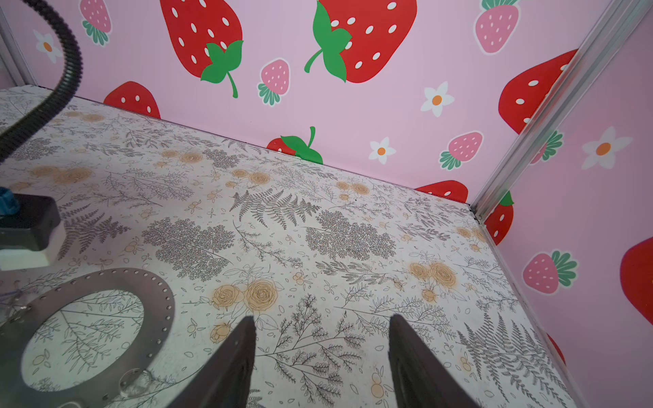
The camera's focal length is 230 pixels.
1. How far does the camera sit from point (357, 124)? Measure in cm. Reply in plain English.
Somewhere near 52.6 cm.
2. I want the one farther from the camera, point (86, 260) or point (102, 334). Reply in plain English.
That's point (86, 260).
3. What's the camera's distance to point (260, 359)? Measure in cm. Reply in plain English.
Maybe 23.2 cm.
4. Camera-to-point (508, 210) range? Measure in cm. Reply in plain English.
That's 50.6 cm.
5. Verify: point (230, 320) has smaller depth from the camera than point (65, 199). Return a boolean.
true
